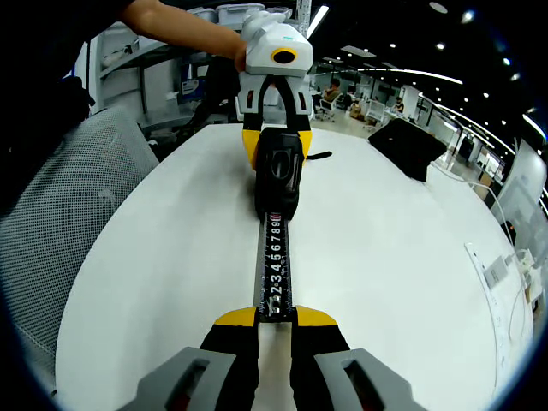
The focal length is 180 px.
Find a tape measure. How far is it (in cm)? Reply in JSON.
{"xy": [276, 303], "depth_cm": 11.8}
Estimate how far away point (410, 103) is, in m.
3.383
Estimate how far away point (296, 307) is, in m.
0.100
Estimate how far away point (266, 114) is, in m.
0.941
